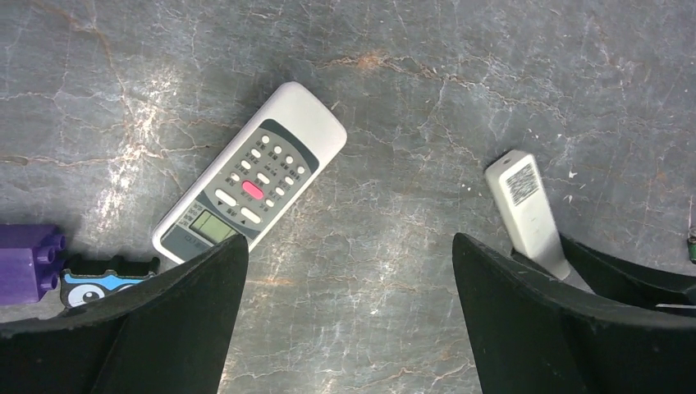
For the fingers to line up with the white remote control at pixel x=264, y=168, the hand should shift 5 cm left.
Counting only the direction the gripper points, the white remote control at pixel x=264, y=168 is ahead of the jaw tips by 7 cm.
